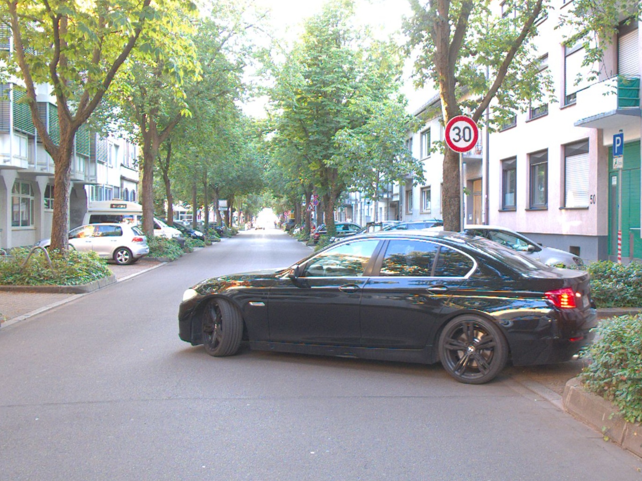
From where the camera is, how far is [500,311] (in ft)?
23.9

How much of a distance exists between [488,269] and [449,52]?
6.52m

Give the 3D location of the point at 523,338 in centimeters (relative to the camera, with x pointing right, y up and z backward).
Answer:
(199, -92, -732)

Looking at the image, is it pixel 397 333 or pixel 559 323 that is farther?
pixel 397 333

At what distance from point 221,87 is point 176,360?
77.5 ft

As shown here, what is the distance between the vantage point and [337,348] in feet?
26.5

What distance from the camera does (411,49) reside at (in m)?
14.2

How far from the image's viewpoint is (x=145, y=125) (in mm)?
33167

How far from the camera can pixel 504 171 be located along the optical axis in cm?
2959

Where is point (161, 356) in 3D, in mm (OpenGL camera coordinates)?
(-1814, -1260, -8797)

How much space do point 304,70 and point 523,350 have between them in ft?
100

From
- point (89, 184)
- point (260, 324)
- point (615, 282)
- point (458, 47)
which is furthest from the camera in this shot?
point (89, 184)

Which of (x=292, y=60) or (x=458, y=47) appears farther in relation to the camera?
(x=292, y=60)

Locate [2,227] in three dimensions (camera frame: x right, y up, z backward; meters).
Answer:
(-13.12, 0.52, -32.03)

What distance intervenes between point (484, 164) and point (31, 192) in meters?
20.9

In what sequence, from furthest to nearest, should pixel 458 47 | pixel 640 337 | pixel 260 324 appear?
pixel 458 47 > pixel 260 324 > pixel 640 337

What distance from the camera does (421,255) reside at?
28.8 feet

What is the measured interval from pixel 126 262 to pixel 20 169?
627 centimetres

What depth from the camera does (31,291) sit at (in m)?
17.0

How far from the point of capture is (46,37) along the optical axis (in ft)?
54.4

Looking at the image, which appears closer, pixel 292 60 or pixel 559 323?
pixel 559 323

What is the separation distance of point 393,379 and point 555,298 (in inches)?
69.7

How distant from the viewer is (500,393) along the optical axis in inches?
275
